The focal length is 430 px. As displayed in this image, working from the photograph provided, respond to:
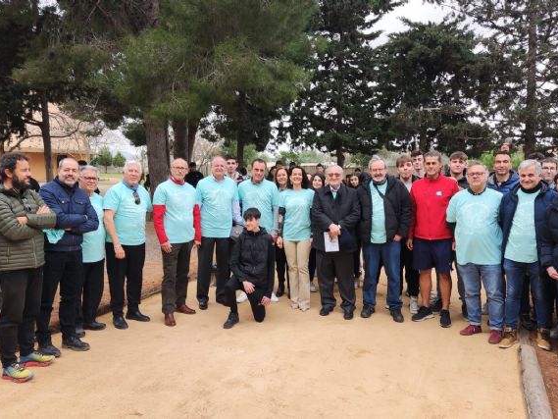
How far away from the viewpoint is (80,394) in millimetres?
3277

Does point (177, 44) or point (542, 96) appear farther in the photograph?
point (542, 96)

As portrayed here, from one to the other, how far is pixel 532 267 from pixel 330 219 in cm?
210

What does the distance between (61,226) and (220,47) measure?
6.12 m

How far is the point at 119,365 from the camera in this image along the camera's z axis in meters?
3.80

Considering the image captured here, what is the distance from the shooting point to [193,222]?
16.8 feet

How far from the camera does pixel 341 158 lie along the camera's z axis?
1967 centimetres

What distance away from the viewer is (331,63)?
19.2 meters

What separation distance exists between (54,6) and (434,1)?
14.5 m

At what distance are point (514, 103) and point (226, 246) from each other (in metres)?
15.2

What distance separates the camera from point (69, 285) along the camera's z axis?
4.04 meters

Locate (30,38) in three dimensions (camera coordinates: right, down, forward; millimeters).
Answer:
(-6306, -4337, 10827)

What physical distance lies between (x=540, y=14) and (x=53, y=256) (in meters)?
18.8

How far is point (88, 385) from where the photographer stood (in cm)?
343

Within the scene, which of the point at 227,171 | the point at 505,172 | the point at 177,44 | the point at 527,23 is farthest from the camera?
the point at 527,23

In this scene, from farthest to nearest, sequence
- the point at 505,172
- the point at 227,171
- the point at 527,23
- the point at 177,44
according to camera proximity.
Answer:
the point at 527,23 > the point at 177,44 > the point at 227,171 > the point at 505,172

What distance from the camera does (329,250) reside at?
5.03m

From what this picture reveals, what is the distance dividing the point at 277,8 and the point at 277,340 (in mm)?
7226

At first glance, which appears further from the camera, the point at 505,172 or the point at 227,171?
the point at 227,171

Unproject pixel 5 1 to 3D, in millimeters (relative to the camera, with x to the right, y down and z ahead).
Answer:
(-6357, -4830, 9898)

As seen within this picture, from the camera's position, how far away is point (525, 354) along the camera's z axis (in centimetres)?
395

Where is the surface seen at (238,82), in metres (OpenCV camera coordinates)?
(-0.84, -2.64, 8.89)

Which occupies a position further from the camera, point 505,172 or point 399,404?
point 505,172
